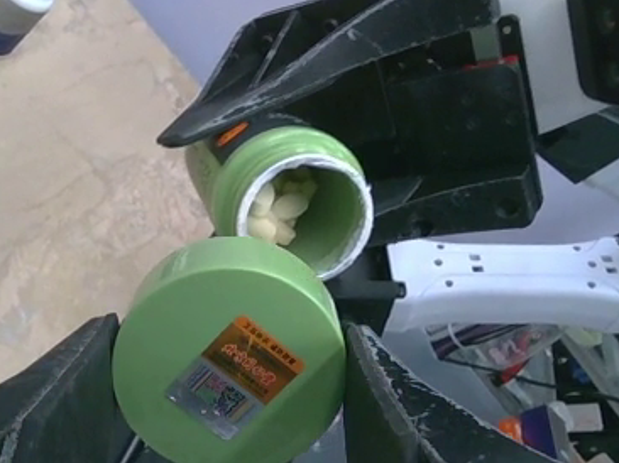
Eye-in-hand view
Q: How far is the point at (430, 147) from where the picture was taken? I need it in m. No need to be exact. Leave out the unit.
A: 0.27
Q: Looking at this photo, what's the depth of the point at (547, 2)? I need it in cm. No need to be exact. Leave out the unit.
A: 24
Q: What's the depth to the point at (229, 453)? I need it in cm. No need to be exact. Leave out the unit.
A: 14
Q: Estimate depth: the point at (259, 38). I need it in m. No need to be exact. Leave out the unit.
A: 0.27
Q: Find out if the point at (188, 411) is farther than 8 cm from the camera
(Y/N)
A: Y
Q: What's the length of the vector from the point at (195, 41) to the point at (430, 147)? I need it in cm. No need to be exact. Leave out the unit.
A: 54
